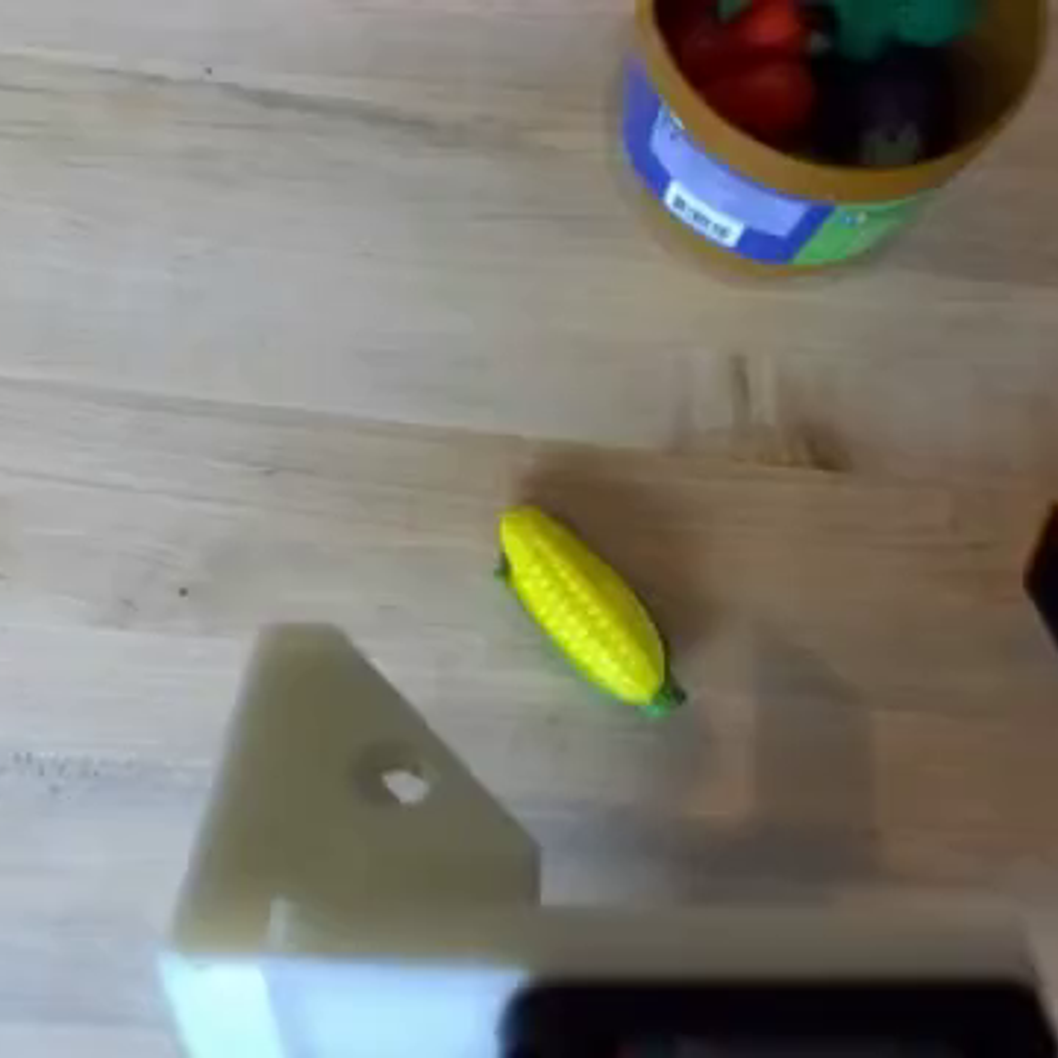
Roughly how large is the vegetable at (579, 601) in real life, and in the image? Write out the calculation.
Real span ≈ 9.4 cm
Endpoints: (503, 515), (673, 707)
Span in pixels = √((673 − 503)² + (707 − 515)²) = 256 px
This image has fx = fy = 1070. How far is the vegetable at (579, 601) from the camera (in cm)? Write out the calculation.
Distance = focal length × real span ÷ span in pixels = 1070 × 9.4 ÷ 256 = 39.3 cm
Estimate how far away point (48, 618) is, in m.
0.40
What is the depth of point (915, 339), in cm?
46.6
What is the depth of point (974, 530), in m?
0.44
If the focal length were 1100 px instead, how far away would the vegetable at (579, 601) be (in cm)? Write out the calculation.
Distance = focal length × real span ÷ span in pixels = 1100 × 9.4 ÷ 256 = 40.4 cm
